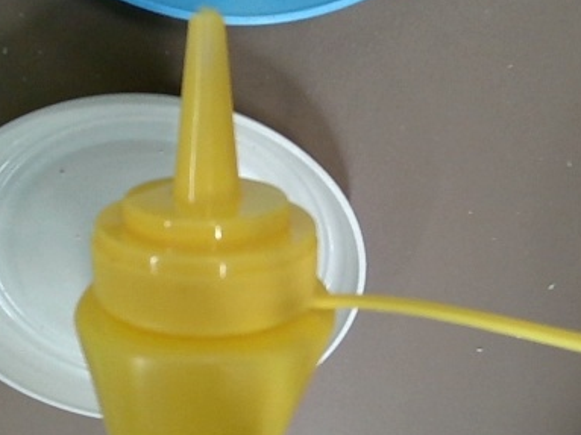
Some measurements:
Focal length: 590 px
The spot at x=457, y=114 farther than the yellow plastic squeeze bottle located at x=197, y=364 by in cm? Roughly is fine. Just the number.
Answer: 18
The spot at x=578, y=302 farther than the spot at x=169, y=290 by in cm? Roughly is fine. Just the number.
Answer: 26
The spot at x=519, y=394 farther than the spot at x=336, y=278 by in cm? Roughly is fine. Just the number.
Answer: 11
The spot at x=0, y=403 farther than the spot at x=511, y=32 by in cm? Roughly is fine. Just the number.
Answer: 9
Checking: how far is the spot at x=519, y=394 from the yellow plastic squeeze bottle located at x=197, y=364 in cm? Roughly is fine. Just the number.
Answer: 37
